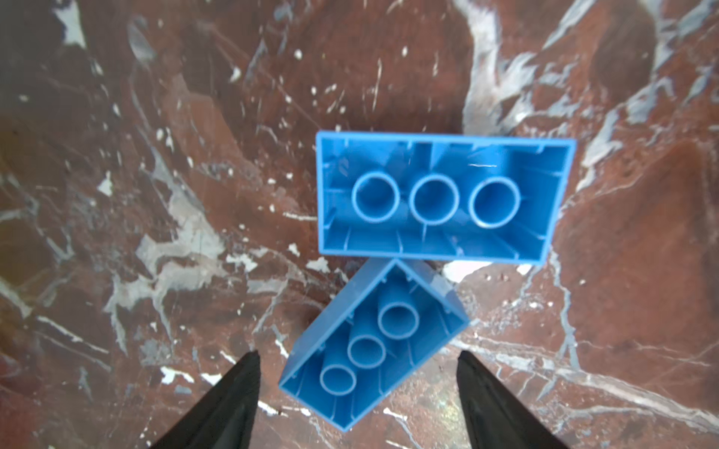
<question>Determine whether point x=442, y=332 is positioned farther from the camera than point x=76, y=236.</question>
<answer>No.</answer>
<question>Not the pixel distance, the real one: how far is point x=232, y=335 from point x=76, y=236?</question>
<answer>0.074 meters.</answer>
<question>How much further from the camera does point x=232, y=335 appear to be than point x=561, y=45?</question>
<answer>0.040 meters.</answer>
